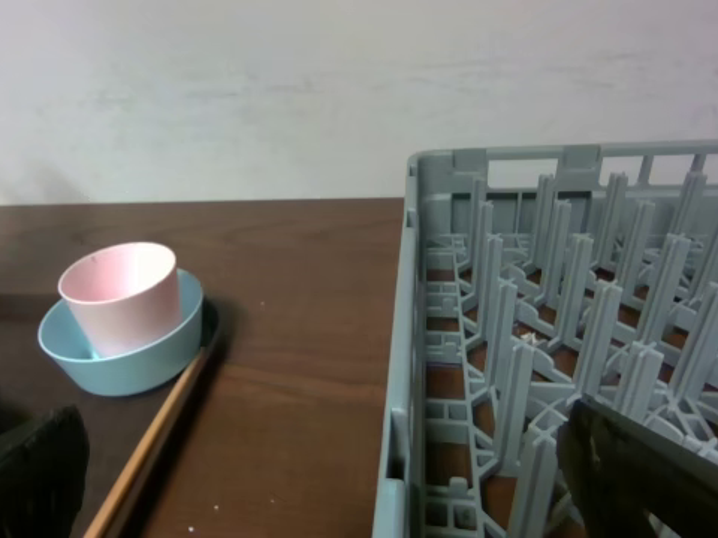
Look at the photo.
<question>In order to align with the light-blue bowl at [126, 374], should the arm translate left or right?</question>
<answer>I'd say left.</answer>
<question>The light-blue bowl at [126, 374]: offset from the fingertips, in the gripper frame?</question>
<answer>It's 12.7 centimetres left, 12.7 centimetres down and 19.0 centimetres forward.</answer>
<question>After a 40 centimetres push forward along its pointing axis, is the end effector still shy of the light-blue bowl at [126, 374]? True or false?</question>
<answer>False.</answer>
